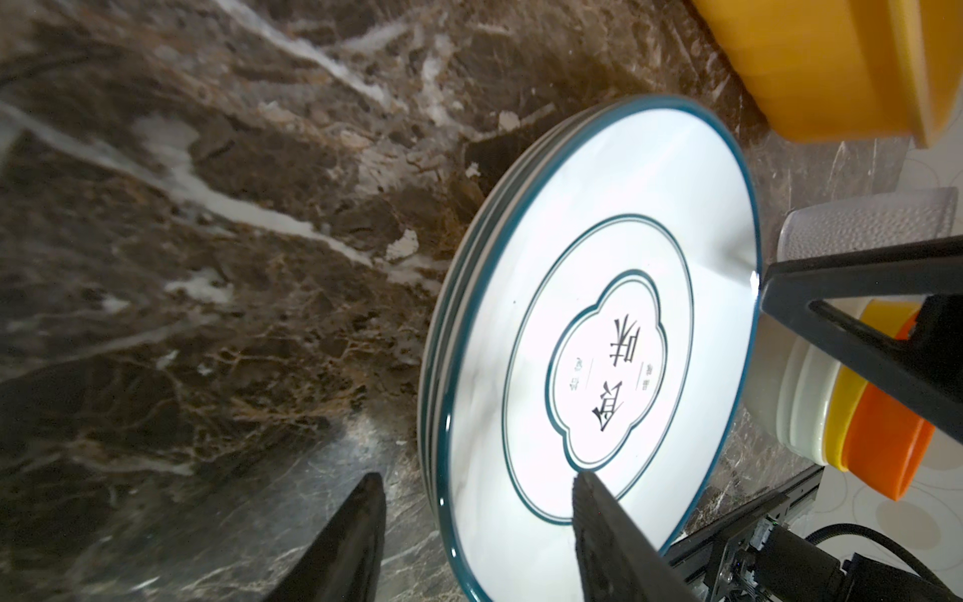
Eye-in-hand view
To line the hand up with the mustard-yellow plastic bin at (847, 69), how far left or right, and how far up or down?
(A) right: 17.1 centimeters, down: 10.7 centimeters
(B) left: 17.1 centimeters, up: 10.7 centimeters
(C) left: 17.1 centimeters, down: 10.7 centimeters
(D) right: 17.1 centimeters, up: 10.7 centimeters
D

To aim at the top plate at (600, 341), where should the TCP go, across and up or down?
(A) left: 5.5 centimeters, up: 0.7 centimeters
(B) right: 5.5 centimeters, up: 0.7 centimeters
B

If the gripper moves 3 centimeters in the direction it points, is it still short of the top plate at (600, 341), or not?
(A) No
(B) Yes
B

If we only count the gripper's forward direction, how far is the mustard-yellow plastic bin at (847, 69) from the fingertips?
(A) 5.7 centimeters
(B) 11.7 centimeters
B

